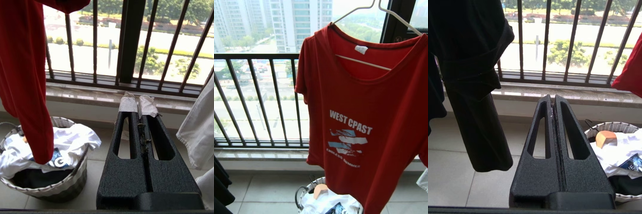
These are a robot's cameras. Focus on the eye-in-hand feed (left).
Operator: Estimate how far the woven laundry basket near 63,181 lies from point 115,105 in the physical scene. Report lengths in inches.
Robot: 23.8 in.
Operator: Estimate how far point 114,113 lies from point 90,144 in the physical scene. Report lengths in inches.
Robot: 20.2 in.
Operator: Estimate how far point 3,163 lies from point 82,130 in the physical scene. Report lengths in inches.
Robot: 11.5 in.
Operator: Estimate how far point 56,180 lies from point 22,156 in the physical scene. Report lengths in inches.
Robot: 6.1 in.
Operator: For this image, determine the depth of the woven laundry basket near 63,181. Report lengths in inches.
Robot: 25.1 in.
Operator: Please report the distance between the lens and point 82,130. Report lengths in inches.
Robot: 29.5 in.
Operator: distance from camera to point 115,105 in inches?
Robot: 45.3 in.
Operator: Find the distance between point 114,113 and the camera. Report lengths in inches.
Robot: 47.8 in.
